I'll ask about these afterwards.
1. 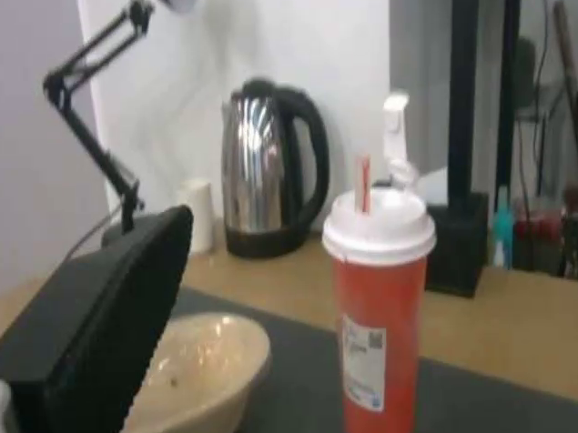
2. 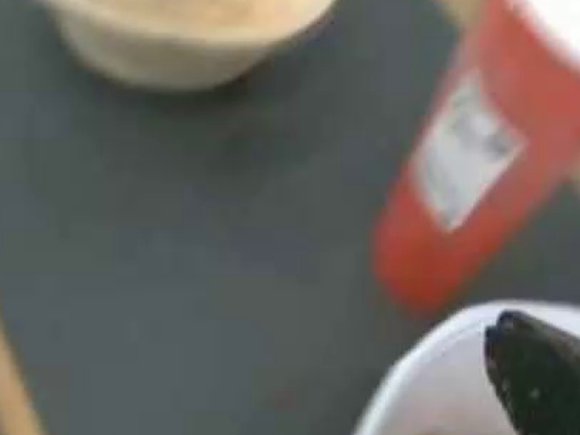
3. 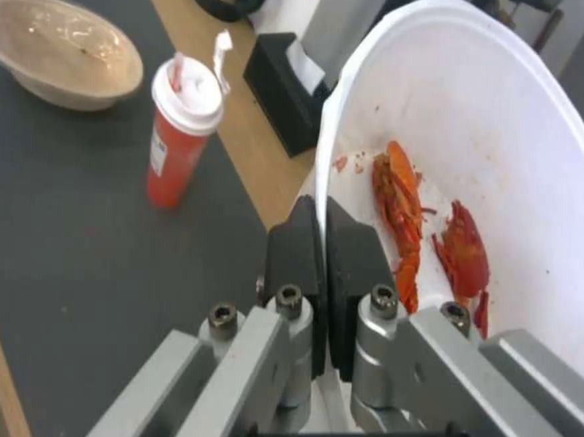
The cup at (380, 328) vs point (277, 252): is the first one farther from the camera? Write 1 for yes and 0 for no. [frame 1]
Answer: 0
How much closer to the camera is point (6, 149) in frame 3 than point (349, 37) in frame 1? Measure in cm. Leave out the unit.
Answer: 31.9
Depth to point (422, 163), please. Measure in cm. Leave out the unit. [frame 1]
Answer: 86.8
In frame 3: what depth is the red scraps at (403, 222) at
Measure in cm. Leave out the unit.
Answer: 20.1
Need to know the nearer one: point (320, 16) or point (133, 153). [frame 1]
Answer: point (320, 16)
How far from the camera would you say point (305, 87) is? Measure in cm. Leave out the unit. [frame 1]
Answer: 85.1
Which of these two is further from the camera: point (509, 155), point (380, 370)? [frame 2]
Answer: point (380, 370)
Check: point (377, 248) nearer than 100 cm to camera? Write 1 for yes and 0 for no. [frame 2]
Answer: 1
